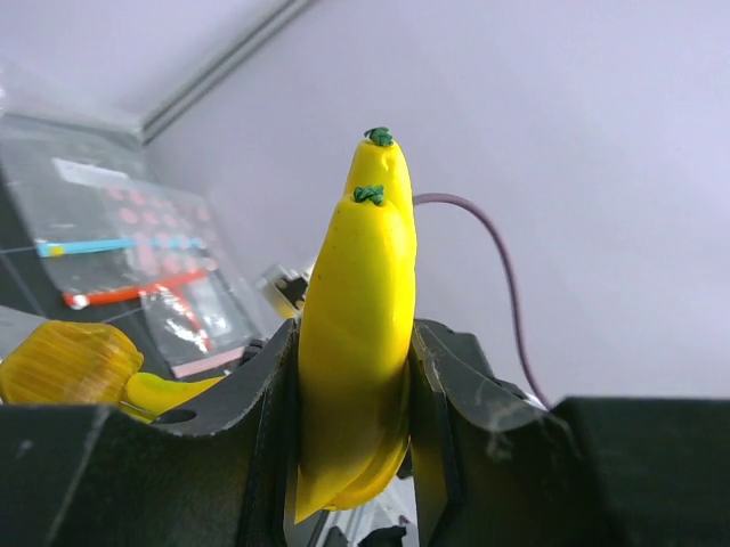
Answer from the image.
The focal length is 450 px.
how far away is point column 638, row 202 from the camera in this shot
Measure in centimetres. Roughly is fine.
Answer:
approx. 69 cm
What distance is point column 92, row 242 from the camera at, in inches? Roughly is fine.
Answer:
approx. 22 in
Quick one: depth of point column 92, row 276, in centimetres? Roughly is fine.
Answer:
approx. 54 cm
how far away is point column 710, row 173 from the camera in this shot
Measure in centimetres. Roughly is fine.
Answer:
approx. 66 cm
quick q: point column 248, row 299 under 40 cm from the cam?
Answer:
no
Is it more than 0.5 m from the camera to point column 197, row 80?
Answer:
yes
